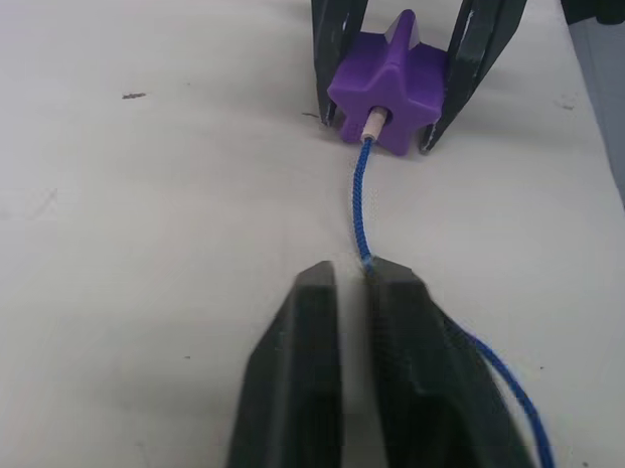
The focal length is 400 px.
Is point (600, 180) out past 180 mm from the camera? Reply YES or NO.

NO.

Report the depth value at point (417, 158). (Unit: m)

0.123

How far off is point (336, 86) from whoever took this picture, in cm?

11.0

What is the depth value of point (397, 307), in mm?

70

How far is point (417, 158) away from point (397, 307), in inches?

2.6

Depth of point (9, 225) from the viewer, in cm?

10.5

